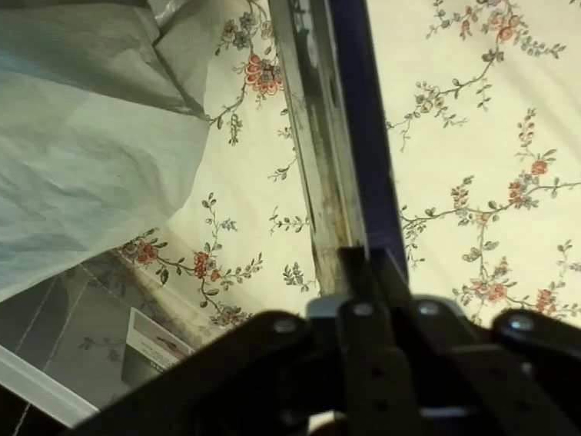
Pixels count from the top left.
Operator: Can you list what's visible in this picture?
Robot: I can see a black gripper, a long metallic strip with a dark blue edge, a pale crinkled bag-like sheet, a clear plastic item with a small card, and a patterned surface.
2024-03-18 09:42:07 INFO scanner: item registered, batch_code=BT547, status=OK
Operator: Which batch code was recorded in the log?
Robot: BT547
Operator: Please tell me the depth of the grey sack at (1, 145) as seen from the camera. Give it in inches.
Robot: Approx. 9.8 inches.
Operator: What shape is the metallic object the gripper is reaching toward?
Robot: It is long, narrow and straight, like a bar or strip.
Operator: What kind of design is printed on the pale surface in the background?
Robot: It has a print of trailing stems with small leaves and reddish flowers.
